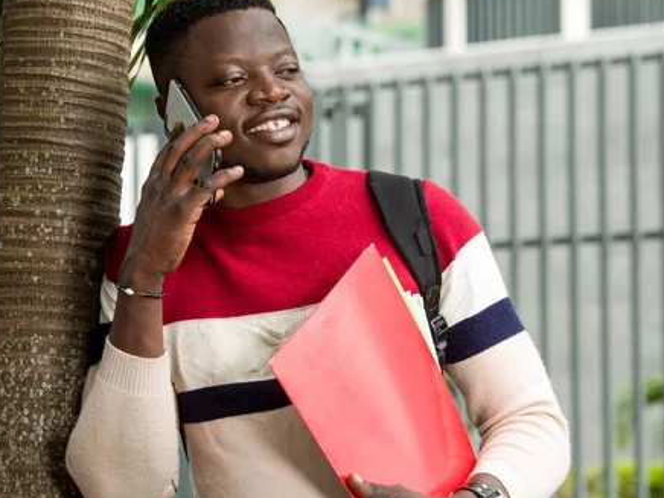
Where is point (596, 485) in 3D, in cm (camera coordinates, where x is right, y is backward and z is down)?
(267, -1562, 238)

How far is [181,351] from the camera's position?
7.17 ft

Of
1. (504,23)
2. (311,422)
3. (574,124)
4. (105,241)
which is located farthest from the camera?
(504,23)

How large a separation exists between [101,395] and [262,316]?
25cm

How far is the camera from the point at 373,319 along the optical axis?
211 cm

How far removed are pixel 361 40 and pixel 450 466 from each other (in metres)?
17.3

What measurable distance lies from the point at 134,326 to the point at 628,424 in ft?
46.5

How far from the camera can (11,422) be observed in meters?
2.29

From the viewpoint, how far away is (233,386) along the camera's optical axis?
2154 millimetres

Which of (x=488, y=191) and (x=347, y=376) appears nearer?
(x=347, y=376)

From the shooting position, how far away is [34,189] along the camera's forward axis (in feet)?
7.69

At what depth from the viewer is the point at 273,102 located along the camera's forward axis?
2134mm

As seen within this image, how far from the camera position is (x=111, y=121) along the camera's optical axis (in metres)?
2.43

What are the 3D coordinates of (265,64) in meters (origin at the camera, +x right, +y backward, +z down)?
(-0.09, -2.16, -0.26)

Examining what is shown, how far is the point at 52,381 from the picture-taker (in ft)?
7.52

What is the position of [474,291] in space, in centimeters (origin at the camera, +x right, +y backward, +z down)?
(20, -216, 6)

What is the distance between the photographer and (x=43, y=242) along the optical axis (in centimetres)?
233

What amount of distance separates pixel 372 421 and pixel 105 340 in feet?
1.45

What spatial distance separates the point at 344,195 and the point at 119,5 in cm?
52

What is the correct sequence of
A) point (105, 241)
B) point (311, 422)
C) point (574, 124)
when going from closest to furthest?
point (311, 422) → point (105, 241) → point (574, 124)

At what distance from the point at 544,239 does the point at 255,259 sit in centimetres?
385

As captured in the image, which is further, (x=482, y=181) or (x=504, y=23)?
(x=504, y=23)

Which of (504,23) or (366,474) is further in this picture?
(504,23)
